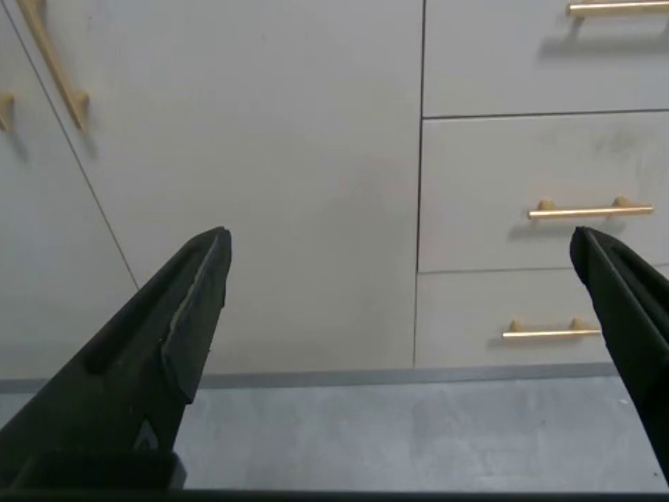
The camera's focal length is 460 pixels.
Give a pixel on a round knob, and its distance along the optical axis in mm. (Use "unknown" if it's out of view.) unknown
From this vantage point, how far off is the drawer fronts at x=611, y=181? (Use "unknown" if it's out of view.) ~498 millimeters
